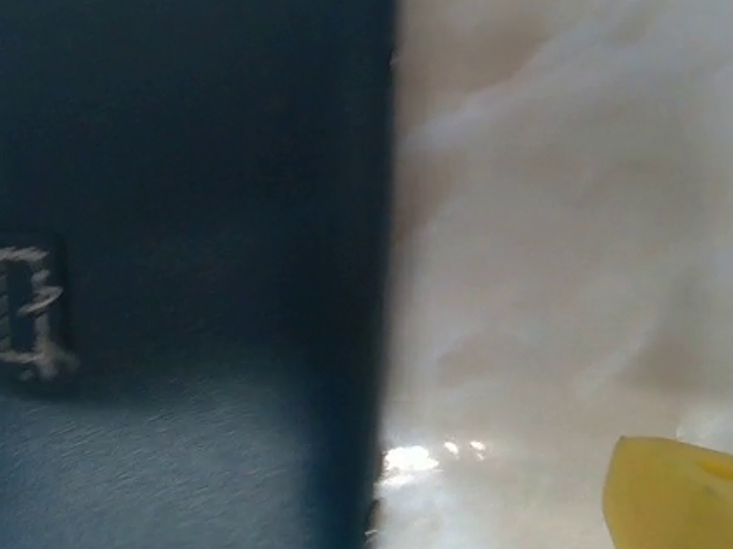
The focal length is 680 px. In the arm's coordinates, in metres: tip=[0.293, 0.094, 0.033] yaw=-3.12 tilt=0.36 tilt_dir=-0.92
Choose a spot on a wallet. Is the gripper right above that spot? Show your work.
Wallet: pixel (135, 255)
Spot straight below the gripper: (286, 440)
Error right in the picture ~ -0.022 m
Error up in the picture ~ 0.027 m
Picture right, in the arm's axes = (cos(yaw), sin(yaw)) = (cos(-3.12), sin(-3.12)) = (-1.000, -0.022)
Picture up, in the arm's axes = (-sin(yaw), cos(yaw)) = (0.022, -1.000)
Move = error right * picture right + error up * picture up = -0.022 * (-1.000, -0.022) + 0.027 * (0.022, -1.000) = (0.023, -0.027) m
Target = tip + move = (0.293, 0.094) + (0.023, -0.027) = (0.316, 0.067) m
Length of the move = sqrt(0.023**2 + (-0.027)**2) = 0.035 m
Lined up (within 0.02 m)? 0.035 >= 0.02, so no
